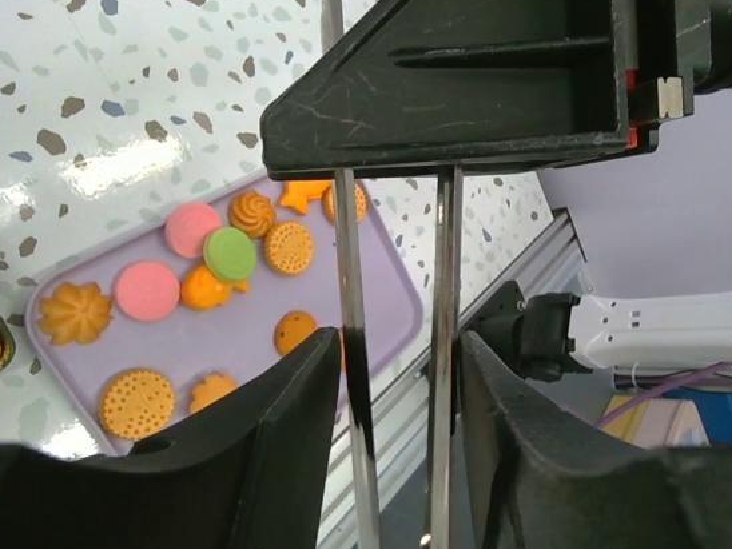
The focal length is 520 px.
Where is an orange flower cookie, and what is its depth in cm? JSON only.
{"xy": [76, 313], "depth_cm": 33.8}
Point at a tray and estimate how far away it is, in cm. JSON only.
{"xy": [193, 343], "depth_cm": 39.9}
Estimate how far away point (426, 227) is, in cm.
60.5
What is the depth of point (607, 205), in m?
0.789
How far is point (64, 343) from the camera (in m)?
0.339
